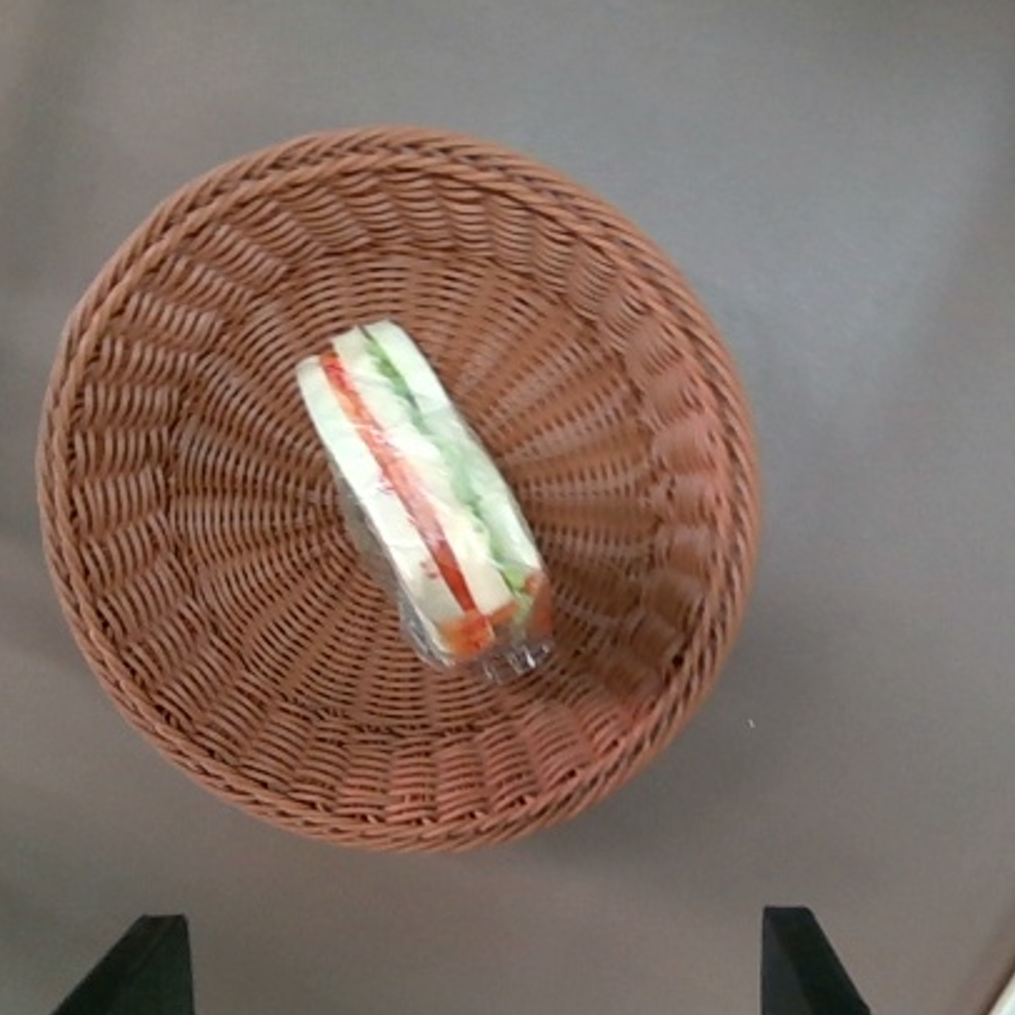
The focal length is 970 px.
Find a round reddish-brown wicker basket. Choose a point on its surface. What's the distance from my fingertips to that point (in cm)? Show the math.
Where the fingertips would meet: pixel (470, 880), depth ~ 16.3 cm
Round reddish-brown wicker basket: pixel (231, 623), depth ~ 44.9 cm
Forward = object depth - fingertip depth = 44.9 - 16.3 = 28.6 cm
Right of the fingertips ~ -13.2 cm
Down from the fingertips ~ -2.7 cm
Distance = sqrt(forward**2 + right**2 + down**2) = sqrt(28.6**2 + (-13.2)**2 + (-2.7)**2) = 31.6 cm
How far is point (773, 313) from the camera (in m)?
0.422
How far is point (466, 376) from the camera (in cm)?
41.8
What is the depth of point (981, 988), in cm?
47.8
